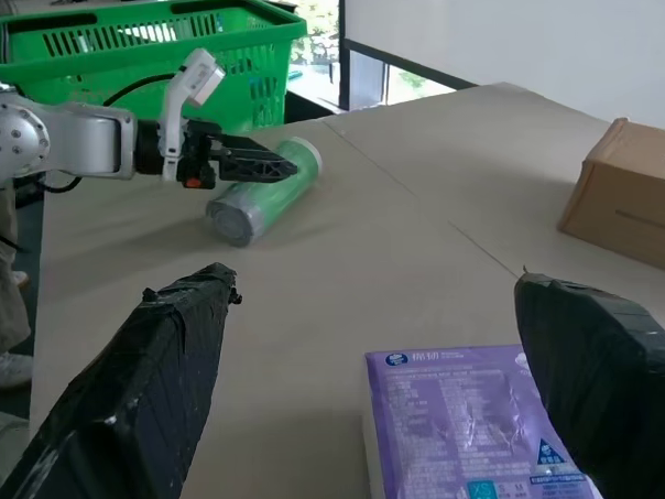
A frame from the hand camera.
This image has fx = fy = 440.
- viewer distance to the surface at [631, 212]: 40 centimeters
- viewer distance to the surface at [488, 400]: 20 centimeters
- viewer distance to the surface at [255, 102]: 65 centimeters
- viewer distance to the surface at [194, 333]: 8 centimeters
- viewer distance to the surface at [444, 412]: 20 centimeters
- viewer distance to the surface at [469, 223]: 45 centimeters
